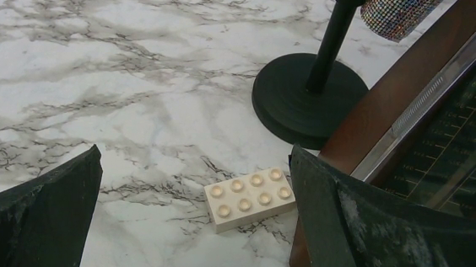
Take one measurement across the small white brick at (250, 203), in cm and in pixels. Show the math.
Real size ~ 3.4 cm
Endpoints: (243, 176), (256, 221)
Size in the image = sqrt((256 - 243)**2 + (221 - 176)**2) = 47 px
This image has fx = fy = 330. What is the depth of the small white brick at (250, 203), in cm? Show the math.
Distance = focal length * real size / size in the image = 330 * 3.4 / 47 = 23.9 cm
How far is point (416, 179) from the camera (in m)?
0.158
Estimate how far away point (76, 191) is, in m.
0.121
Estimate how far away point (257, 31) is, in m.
0.402
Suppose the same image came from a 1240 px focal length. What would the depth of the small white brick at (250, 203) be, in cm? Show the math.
Distance = focal length * real size / size in the image = 1240 * 3.4 / 47 = 89.7 cm
